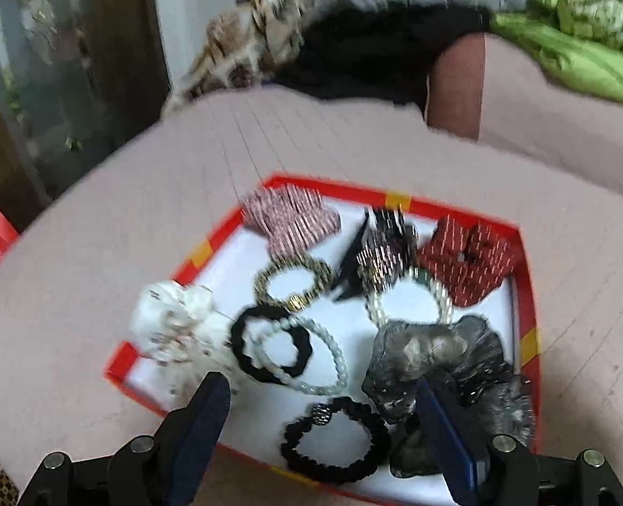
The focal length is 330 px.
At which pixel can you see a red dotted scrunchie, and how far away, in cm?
(469,259), 24.6 cm

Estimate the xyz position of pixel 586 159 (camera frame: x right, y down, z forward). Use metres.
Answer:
(0.517, -0.199, 0.451)

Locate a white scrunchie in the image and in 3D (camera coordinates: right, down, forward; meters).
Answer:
(172,321), at (-0.080, 0.038, 0.176)

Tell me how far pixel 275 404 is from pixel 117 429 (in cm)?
11.8

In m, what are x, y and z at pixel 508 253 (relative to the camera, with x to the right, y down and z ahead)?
(0.170, -0.004, 0.251)

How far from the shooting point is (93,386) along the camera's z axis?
0.202 meters

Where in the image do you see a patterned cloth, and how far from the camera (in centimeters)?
(261,39), 63.5 centimeters

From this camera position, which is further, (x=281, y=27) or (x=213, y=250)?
(x=281, y=27)

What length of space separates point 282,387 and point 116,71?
1058 mm

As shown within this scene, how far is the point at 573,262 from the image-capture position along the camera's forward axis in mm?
284

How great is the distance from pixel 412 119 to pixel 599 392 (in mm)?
547

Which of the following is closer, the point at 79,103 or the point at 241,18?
the point at 241,18

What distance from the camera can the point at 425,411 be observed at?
0.089 m

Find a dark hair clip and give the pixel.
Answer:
(380,251)

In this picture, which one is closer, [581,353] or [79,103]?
[581,353]

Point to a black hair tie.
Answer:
(334, 440)

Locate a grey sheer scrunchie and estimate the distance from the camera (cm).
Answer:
(439, 356), 16.3 cm

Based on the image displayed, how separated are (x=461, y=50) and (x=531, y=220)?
396 mm

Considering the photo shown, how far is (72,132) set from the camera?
28.10 inches

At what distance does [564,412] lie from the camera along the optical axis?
168mm

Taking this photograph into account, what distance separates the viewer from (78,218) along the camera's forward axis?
1.297 feet

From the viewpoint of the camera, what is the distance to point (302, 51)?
2.141 ft

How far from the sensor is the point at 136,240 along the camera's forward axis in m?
0.334
